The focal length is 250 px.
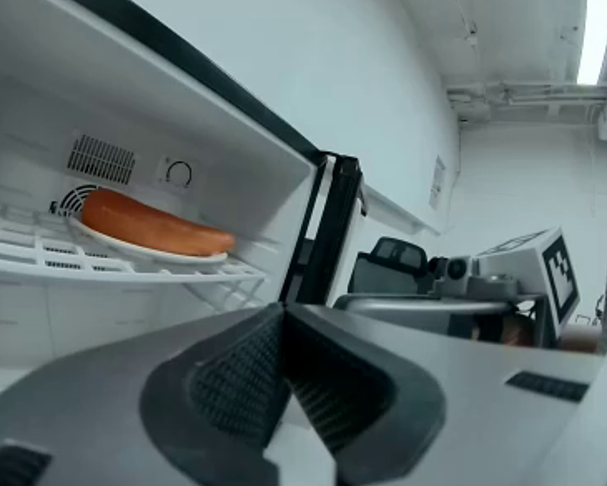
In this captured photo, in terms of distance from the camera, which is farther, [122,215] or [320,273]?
[320,273]

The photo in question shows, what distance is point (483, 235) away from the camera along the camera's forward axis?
341.9 centimetres

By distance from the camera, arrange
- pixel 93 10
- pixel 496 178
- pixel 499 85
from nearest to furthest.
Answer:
1. pixel 93 10
2. pixel 499 85
3. pixel 496 178

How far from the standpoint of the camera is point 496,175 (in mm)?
3307

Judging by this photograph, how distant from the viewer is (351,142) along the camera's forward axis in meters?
1.370

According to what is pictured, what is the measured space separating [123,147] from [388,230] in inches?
88.77

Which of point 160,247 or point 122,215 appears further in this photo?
point 160,247

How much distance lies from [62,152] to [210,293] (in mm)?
293

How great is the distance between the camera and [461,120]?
11.892ft

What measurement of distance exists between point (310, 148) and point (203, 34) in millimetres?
738

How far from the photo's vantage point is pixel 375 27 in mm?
1336

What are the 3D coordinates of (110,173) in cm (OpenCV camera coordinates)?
(-26.7, -8.4, 28.0)

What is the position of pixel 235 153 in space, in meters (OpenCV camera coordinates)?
(-0.094, -0.120, 0.320)

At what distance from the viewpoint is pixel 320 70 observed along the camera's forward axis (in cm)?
104.6

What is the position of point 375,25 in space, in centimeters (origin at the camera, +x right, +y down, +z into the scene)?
(56.0, -150.2, 133.9)

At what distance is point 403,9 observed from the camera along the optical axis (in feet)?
5.542

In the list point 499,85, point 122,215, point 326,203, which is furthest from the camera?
point 499,85

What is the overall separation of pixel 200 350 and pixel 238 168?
33.7cm

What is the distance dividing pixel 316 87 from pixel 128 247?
1.164 meters

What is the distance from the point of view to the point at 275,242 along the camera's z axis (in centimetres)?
33.6

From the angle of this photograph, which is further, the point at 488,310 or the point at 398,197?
the point at 398,197

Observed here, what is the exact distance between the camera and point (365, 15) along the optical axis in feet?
4.046

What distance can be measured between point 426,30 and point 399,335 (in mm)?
3239
